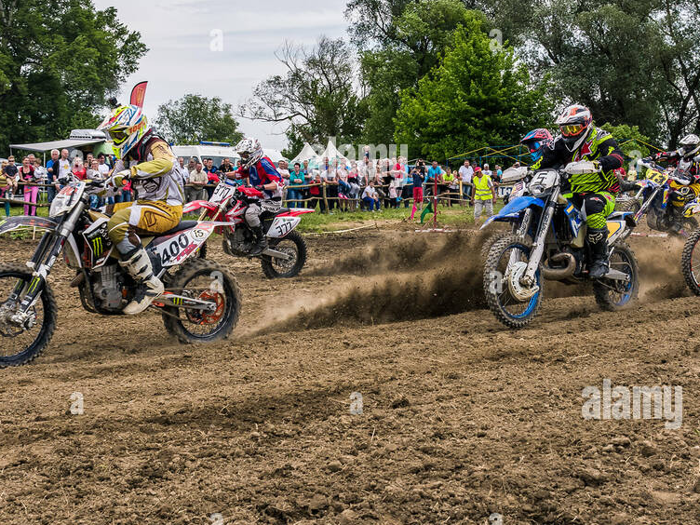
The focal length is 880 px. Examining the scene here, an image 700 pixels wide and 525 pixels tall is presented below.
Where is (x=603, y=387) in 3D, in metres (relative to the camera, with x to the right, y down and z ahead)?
(1.78, 0.87, 6.23)

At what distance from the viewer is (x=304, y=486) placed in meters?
4.54

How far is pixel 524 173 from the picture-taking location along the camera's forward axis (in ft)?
28.1

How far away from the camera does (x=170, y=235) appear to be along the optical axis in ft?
26.7

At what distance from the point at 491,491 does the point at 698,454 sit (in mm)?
1274

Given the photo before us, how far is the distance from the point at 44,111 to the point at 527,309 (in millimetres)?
39731

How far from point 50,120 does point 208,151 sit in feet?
32.1

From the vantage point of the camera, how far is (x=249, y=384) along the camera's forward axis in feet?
21.3

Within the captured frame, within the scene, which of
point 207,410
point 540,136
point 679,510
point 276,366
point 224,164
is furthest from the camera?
point 224,164

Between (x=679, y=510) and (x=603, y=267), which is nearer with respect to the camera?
(x=679, y=510)

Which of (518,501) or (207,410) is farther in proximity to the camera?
(207,410)

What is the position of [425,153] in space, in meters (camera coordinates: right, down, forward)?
(4.48, -6.46, 51.65)

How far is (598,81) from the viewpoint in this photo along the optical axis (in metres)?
49.8

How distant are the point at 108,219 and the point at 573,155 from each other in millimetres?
4608

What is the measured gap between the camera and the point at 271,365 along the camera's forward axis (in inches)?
284

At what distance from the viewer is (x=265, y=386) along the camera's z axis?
6432mm

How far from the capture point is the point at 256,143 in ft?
44.9

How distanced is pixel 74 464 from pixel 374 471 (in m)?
1.64

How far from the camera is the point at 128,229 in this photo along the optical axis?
7764mm

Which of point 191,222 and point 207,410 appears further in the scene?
point 191,222

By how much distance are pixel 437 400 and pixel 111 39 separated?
43.0 m

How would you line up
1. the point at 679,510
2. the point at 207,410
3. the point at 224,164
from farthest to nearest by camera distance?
the point at 224,164
the point at 207,410
the point at 679,510

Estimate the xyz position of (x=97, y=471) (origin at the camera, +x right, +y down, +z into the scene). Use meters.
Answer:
(-1.35, 1.11, 4.80)
